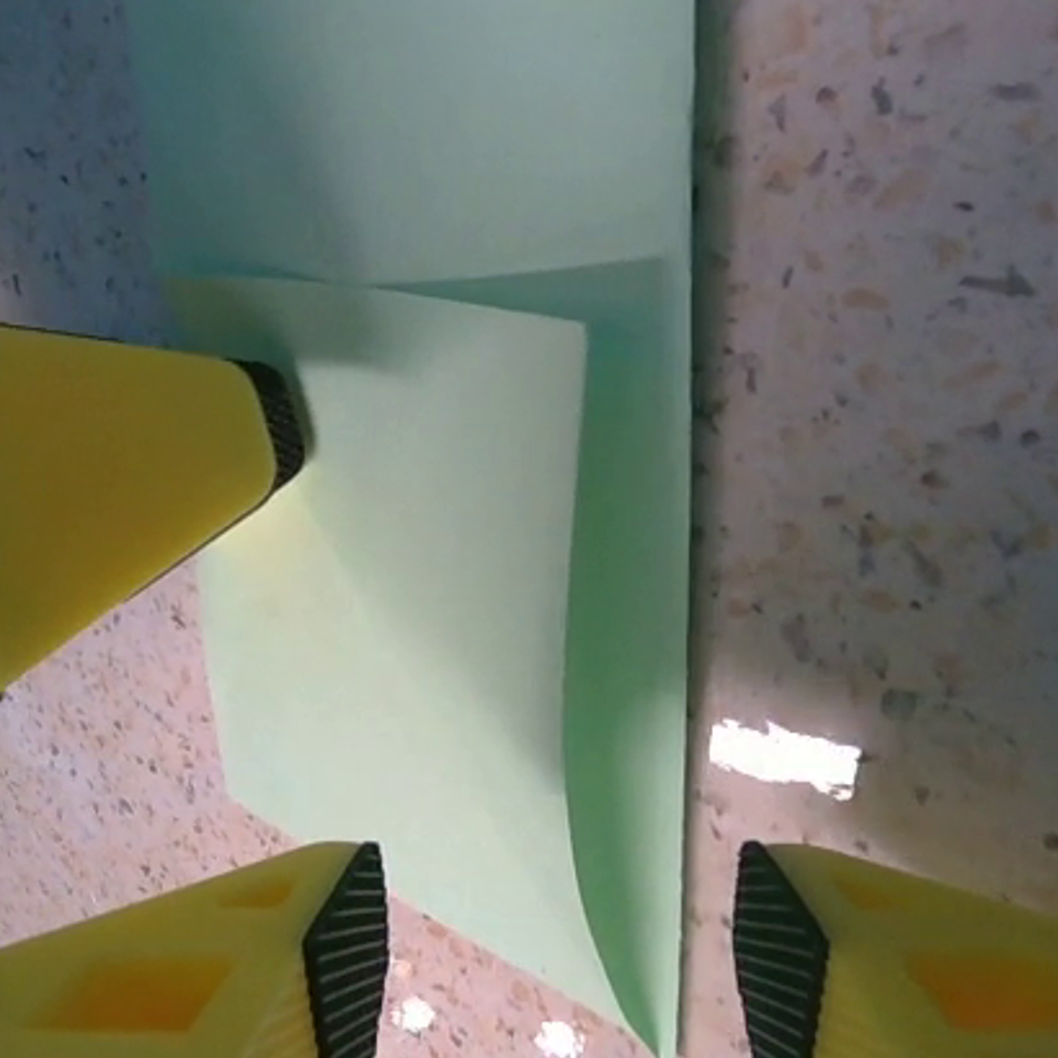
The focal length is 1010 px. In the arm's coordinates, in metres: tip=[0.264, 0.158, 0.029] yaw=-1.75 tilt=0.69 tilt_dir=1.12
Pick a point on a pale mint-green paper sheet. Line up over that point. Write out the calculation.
Pale mint-green paper sheet: at (419, 91)
Where the gripper would land: (695, 782)
Error right in the picture ≈ -0.037 m
Error up in the picture ≈ 0.073 m
Picture right, in the arm's axes = (cos(yaw), sin(yaw)) = (cos(-1.75), sin(-1.75)) = (-0.178, -0.984)
Picture up, in the arm's axes = (-sin(yaw), cos(yaw)) = (0.984, -0.178)
Move = error right × picture right + error up × picture up = -0.037 × (-0.178, -0.984) + 0.073 × (0.984, -0.178) = (0.078, 0.023) m
New position = tip + move = (0.264, 0.158) + (0.078, 0.023) = (0.342, 0.181) m
Distance to move = √(0.078² + 0.023²) = 0.081 m
Already lined up (within 0.02 m)? 0.081 ≥ 0.02, so no
